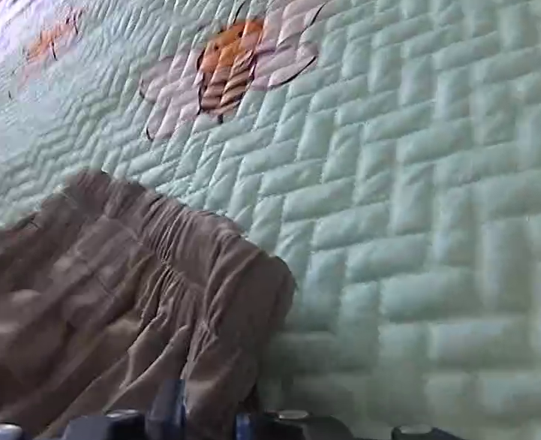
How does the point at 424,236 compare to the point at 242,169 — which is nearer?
the point at 424,236

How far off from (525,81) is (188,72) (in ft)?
0.718

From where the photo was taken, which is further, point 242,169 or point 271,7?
point 271,7

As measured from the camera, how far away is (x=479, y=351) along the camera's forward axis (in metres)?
0.145

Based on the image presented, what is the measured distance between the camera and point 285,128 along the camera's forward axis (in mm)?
254

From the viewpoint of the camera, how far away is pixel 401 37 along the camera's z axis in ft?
0.805

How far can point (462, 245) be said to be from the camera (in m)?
0.168

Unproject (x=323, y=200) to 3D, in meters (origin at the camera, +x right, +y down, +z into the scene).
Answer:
(0.020, -0.008, 0.213)

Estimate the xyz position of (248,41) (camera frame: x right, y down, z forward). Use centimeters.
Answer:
(-1.2, -10.7, 32.6)

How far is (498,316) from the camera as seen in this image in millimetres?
148

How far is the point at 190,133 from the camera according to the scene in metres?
0.301

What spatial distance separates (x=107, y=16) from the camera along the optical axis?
21.21 inches

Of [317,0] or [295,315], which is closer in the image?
[295,315]

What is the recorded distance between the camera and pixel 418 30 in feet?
0.790

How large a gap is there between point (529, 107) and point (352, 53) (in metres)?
0.101

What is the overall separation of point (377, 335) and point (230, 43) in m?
0.231

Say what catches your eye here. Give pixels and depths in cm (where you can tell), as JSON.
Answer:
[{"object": "bedspread", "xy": [509, 141], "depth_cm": 17.9}, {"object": "grey trousers", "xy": [58, 308]}, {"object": "wide elastic waistband", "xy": [178, 247]}]

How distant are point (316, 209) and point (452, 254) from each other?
62 millimetres
